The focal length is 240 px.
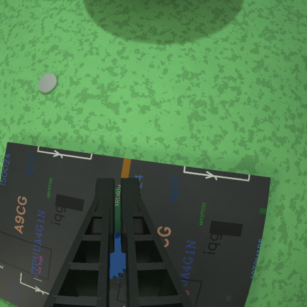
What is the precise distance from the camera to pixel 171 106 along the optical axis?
7.07 inches

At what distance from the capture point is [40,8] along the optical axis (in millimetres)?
210

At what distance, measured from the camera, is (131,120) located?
0.18 m

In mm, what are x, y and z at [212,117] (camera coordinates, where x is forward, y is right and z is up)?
(176, 45, 27)

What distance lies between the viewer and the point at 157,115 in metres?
0.18

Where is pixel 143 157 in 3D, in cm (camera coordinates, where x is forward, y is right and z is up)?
(17.5, -0.7, -0.3)

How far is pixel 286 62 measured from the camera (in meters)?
0.18

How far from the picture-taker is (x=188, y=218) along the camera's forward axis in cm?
15.6

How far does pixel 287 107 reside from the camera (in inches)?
6.78

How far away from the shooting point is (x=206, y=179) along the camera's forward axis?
6.26 inches

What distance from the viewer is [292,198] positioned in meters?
0.16
